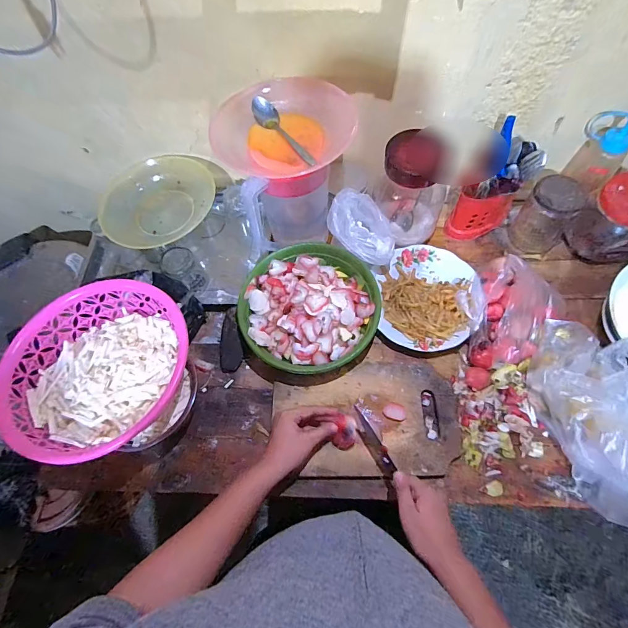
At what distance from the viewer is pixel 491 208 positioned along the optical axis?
2.275 feet

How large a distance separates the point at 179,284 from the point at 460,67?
58.8cm

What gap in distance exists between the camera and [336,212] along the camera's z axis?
26.02 inches

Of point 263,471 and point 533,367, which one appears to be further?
point 533,367

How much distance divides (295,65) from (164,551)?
707mm

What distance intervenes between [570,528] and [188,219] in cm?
147.9

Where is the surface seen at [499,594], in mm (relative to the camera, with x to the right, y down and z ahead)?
(578, 877, 1136)

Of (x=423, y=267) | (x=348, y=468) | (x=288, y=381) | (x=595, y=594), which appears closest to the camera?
(x=348, y=468)

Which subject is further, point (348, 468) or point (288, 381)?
point (288, 381)

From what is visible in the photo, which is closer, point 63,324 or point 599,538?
point 63,324

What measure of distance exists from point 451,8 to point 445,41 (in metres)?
0.040

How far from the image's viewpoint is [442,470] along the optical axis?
553 mm

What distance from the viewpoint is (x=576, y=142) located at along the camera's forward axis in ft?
2.192

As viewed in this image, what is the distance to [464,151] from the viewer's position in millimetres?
669

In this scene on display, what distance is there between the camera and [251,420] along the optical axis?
62.2 cm

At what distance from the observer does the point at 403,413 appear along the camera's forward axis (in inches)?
23.26

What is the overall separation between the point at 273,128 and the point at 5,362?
20.89 inches

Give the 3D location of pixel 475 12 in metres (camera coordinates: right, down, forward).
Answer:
(0.220, -0.411, 0.495)

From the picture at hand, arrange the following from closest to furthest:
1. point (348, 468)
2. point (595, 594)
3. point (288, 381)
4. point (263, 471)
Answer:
point (263, 471)
point (348, 468)
point (288, 381)
point (595, 594)

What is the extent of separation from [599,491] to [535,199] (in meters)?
0.478

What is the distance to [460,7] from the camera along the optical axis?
491mm

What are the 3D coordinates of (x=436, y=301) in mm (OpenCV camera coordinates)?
(219, -23, 652)

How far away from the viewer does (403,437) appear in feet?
1.894
